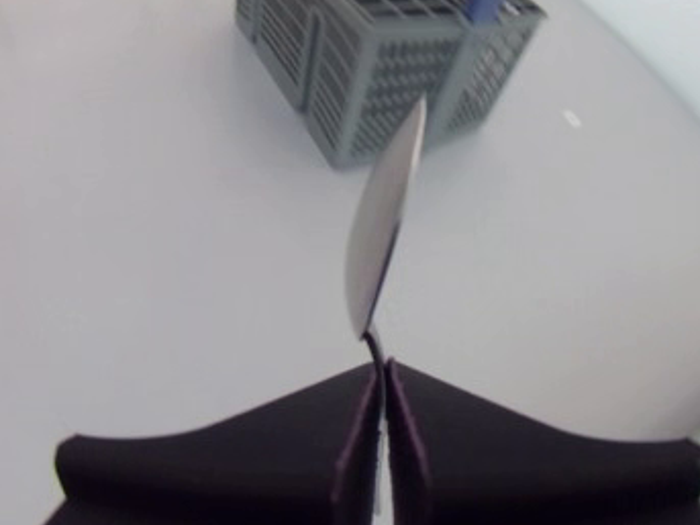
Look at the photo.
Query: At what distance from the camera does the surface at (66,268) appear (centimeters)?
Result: 24.5
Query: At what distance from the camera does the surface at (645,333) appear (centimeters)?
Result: 29.1
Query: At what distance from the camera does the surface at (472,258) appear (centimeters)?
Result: 29.7
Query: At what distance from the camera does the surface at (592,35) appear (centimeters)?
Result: 52.2
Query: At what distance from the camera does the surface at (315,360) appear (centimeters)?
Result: 24.7
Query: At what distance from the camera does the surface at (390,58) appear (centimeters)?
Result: 23.4
